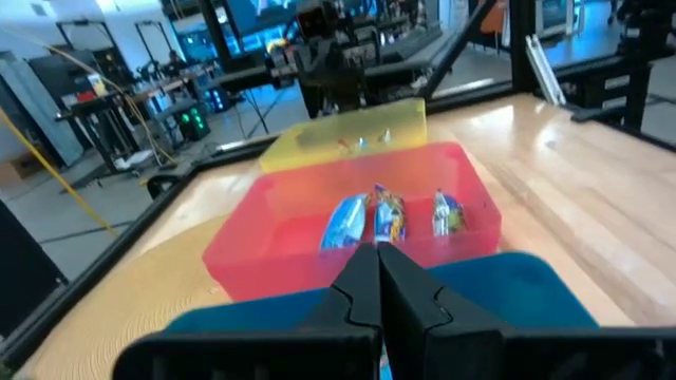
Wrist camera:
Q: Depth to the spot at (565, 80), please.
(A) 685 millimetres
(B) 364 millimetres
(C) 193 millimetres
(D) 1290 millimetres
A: (A) 685 millimetres
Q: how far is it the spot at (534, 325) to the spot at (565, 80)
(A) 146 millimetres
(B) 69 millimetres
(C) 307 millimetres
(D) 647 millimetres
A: (D) 647 millimetres
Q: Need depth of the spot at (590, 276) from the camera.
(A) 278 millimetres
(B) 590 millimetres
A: (A) 278 millimetres
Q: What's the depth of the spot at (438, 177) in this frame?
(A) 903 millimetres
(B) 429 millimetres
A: (B) 429 millimetres
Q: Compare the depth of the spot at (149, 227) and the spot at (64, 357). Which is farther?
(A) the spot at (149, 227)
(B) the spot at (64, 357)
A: (A) the spot at (149, 227)
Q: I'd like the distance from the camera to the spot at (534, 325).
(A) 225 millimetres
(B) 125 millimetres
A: (A) 225 millimetres
